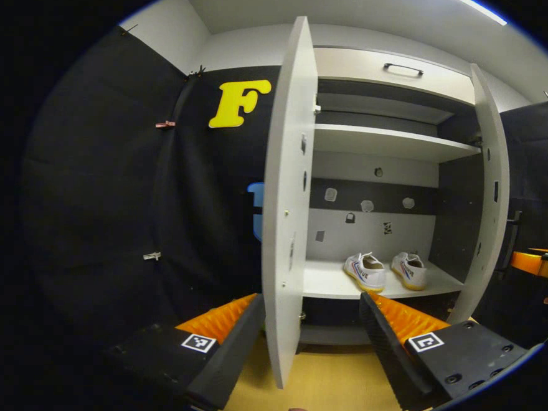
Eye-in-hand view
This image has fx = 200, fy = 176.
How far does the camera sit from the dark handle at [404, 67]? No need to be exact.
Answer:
34cm.
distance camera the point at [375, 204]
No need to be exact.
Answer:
Looks like 63cm.
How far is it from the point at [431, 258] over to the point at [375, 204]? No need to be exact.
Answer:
Best guess: 33cm.
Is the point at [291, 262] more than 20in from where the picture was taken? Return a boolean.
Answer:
false
